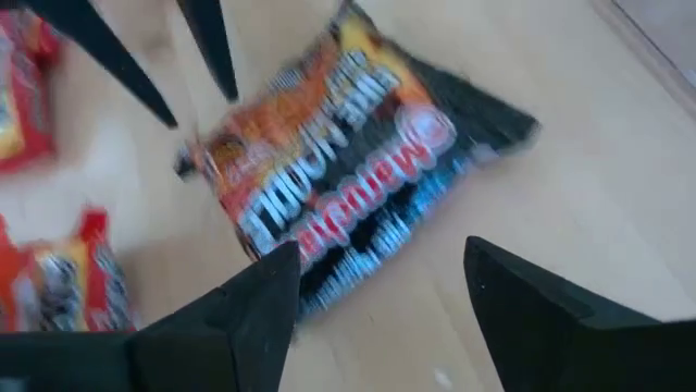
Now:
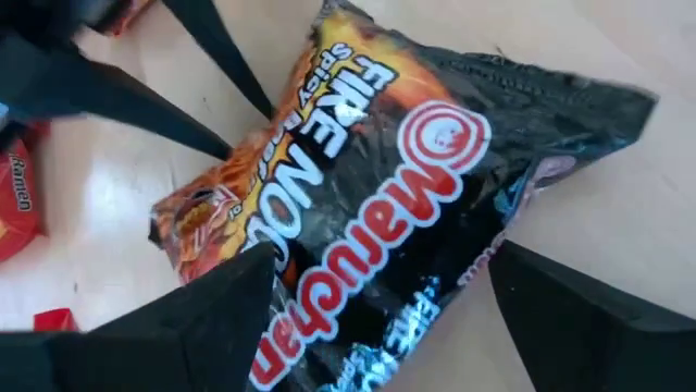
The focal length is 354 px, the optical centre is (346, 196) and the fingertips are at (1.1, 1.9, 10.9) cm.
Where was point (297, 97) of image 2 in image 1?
[325, 85]
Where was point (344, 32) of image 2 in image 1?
[359, 36]
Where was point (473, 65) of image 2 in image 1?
[447, 83]
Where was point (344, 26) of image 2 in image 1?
[358, 31]
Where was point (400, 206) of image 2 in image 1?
[397, 167]
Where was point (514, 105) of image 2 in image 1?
[467, 113]
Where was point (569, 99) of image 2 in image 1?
[496, 115]
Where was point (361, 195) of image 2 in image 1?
[372, 156]
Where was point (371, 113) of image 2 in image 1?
[383, 108]
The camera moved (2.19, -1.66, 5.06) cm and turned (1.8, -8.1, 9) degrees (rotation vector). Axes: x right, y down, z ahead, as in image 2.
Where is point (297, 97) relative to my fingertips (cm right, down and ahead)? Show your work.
Match in image 1: (325, 85)
Lens distortion: small
With the camera's turn undone = (325, 85) rotated by (-1.8, 8.1, -9) degrees = (359, 98)
Disparity in x = 359 - 297 = 62 px
Pixels from centre = 359 - 346 = 13 px
Depth = (focal length · move right - pixels from centre · move ahead) / disparity = (354 · 2.19 - 13 · 5.06) / 62 = (775.26 - 65.78) / 62 = 709.48 / 62 = 11.4 cm
Right of the camera = (x - centre x) · depth / focal length = (297 - 346) · 11.4 / 354 = -1.6 cm
Down from the camera = (y - centre y) · depth / focal length = (97 - 196) · 11.4 / 354 = -3.2 cm
From the fingertips = (right, down, depth) - fingertips = (-1.6, -3.2, 11.4) - (1.1, 1.9, 10.9) = (-2.7, -5.1, 0.5) cm
Between the fingers? no
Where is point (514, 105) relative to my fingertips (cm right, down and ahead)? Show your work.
Match in image 1: (467, 113)
Lens distortion: small, but there's too little parallax to triangulate reliably
Depth ≈ 9.1 cm
Right of the camera = (x - centre x) · depth / focal length = (514 - 346) · 9.1 / 354 = 4.3 cm
Down from the camera = (y - centre y) · depth / focal length = (105 - 196) · 9.1 / 354 = -2.3 cm
From the fingertips = (right, down, depth) - fingertips = (4.3, -2.3, 9.1) - (1.1, 1.9, 10.9) = (3.2, -4.2, -1.8) cm
Between the fingers? no
